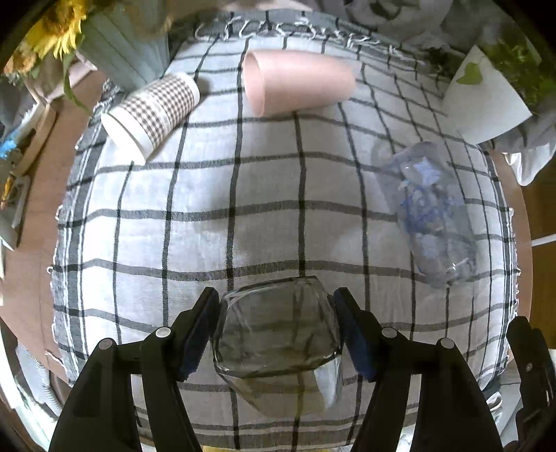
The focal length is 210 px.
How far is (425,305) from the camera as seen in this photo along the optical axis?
17.4 cm

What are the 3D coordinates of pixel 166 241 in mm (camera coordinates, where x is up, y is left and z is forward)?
(-5, 98, 174)

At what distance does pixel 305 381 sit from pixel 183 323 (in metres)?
0.06

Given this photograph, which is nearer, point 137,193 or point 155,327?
point 155,327

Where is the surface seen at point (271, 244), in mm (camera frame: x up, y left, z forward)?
(-7, 3, 179)

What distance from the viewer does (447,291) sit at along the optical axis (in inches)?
7.00

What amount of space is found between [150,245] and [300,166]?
0.519 ft

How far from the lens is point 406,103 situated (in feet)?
0.75

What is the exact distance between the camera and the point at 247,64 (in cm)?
17.1

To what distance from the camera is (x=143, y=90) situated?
0.14 m

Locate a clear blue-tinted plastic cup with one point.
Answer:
(427,212)

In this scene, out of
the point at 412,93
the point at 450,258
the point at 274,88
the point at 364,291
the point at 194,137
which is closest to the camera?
the point at 450,258

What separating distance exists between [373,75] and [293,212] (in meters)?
0.27

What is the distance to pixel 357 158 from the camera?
0.20 metres

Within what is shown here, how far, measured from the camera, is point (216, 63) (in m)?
0.22

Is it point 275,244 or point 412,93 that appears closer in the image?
point 275,244

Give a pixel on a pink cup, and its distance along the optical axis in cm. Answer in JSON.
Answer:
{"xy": [295, 82], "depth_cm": 15.5}

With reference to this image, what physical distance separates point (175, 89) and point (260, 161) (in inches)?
4.64

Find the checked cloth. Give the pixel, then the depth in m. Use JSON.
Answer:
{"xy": [243, 195], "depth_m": 0.186}

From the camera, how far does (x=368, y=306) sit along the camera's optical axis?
0.17m

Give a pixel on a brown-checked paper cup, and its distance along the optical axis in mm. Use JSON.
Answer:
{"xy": [153, 111], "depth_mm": 146}
